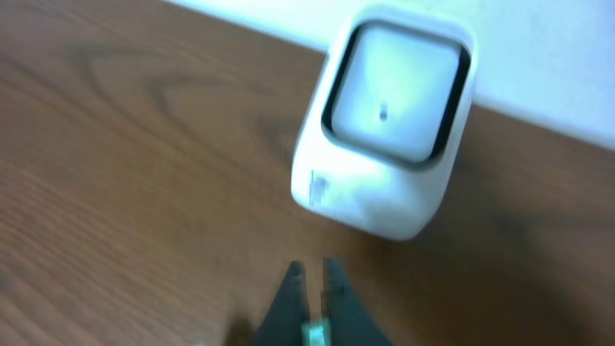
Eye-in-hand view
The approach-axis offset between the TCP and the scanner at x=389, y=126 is 9.7cm.
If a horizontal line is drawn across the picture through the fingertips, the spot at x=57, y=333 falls below it.
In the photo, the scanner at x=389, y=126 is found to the right of the gripper.
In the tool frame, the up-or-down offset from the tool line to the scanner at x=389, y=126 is 2.2cm up.
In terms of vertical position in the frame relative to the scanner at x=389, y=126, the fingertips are further down.
